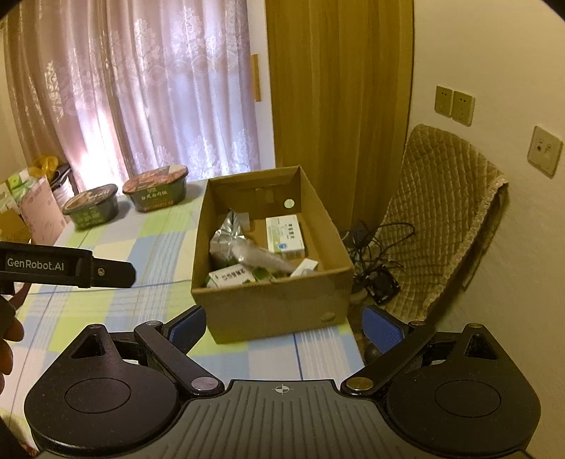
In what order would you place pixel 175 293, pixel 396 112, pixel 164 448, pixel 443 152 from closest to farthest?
pixel 164 448
pixel 175 293
pixel 443 152
pixel 396 112

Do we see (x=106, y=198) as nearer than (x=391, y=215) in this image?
Yes

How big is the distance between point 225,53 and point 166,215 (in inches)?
43.44

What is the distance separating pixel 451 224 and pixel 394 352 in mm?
702

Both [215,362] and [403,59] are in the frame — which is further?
[403,59]

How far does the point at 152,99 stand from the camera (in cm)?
126.8

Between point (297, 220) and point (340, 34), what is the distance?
59.5 cm

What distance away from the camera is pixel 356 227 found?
980 millimetres

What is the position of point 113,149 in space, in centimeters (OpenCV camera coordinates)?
(-104.2, -59.2, 134.5)

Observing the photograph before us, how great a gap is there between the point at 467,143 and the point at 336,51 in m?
0.464

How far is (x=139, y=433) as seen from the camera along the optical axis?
0.036 metres

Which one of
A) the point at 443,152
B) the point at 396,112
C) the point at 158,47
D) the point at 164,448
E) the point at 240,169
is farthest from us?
the point at 240,169

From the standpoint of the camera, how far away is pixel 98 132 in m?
1.251

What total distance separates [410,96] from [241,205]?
2.340ft

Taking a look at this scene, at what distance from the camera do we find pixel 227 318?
0.350 metres

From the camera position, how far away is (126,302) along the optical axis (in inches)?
18.18

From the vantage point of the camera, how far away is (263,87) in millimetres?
928

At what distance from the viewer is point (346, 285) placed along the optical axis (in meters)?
0.346

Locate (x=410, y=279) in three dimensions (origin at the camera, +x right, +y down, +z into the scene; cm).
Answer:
(45.3, 12.3, 82.6)

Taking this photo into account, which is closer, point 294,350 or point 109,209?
point 294,350

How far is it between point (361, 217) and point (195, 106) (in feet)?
3.737

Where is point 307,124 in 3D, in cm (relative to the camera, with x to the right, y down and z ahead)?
(8.9, -38.1, 77.8)

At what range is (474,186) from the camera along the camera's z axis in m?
0.508
